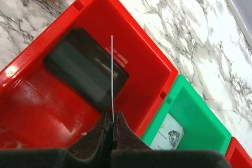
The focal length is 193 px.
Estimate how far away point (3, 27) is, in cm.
19.1
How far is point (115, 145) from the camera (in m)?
0.08
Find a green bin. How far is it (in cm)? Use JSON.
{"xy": [198, 116], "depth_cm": 24.1}
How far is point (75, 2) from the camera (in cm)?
15.0
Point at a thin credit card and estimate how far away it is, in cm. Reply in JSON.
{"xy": [111, 72], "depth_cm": 22.9}
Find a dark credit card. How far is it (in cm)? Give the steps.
Location: (84, 69)
Edge pixels: (72, 88), (104, 50)
Span in pixels = sqrt((104 - 72)^2 + (88 - 50)^2) = 50 px
Physical span ≈ 5.8 cm
Depth = focal length * physical span / span in pixels = 193 * 5.8 / 50 = 22.4 cm
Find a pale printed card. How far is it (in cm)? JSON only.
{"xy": [167, 134], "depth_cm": 27.4}
